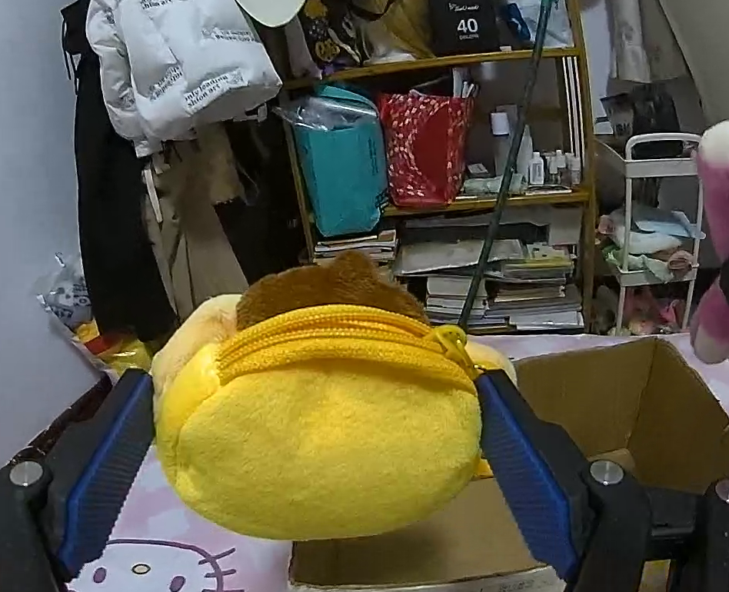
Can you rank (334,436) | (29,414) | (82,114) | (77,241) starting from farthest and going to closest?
(77,241), (29,414), (82,114), (334,436)

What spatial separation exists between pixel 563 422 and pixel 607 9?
46.40 inches

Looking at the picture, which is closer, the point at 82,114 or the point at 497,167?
the point at 82,114

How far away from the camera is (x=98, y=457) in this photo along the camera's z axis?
0.071 meters

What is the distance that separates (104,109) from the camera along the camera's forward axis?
827 mm

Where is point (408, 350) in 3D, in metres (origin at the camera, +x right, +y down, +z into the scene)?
(0.009, 0.011, 0.098)

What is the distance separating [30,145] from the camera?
891 mm

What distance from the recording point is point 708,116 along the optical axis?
849mm

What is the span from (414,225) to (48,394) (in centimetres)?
101.0

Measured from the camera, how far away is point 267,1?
0.721 meters

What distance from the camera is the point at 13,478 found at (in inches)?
2.39

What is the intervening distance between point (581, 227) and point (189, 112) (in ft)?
2.931

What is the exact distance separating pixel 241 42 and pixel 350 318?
77.3 cm

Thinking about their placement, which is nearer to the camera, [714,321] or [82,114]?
[714,321]

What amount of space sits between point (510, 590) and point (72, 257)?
117.5cm

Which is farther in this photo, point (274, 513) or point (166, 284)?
point (166, 284)

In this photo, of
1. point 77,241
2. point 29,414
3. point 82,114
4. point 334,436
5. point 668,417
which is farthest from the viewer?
point 77,241

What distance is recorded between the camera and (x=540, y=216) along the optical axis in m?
1.080

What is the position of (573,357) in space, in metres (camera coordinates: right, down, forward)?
(0.136, 0.042, 0.287)

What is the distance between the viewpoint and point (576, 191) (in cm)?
98.2

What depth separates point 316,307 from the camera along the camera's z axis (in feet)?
0.336

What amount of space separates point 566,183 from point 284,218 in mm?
707

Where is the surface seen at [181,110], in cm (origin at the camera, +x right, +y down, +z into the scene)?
(-29.3, -29.7, 68.2)
